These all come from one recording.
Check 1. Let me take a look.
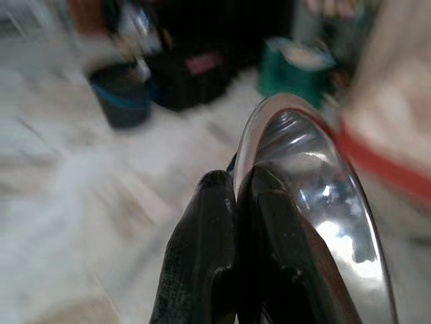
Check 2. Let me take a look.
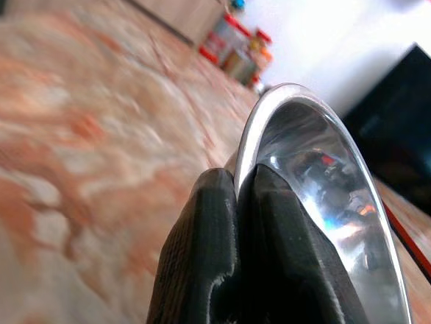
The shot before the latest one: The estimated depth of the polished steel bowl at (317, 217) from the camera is 0.191 m.
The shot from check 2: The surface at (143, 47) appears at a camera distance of 0.626 m.
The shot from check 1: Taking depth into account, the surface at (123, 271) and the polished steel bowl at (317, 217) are 0.828 m apart.
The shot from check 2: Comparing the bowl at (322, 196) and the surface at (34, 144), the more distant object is the surface at (34, 144).
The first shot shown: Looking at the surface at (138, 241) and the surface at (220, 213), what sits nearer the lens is the surface at (220, 213).
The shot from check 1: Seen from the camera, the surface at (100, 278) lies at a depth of 0.852 m.
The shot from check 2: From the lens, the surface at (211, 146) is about 0.458 m away.
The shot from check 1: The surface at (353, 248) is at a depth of 0.195 m.
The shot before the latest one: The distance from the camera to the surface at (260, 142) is 0.101 m.
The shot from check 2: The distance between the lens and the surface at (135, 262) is 0.222 m.
